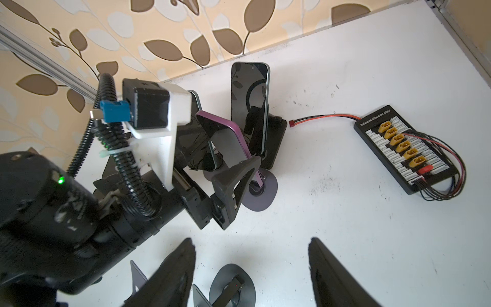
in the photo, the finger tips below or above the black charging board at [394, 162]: below
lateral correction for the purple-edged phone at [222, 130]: 3.3 cm left
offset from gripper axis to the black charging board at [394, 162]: 23.4 cm right / 5.5 cm down
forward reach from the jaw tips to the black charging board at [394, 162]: 18.1 cm
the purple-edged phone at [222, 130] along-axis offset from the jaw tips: 12.8 cm
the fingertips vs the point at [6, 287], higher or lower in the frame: higher
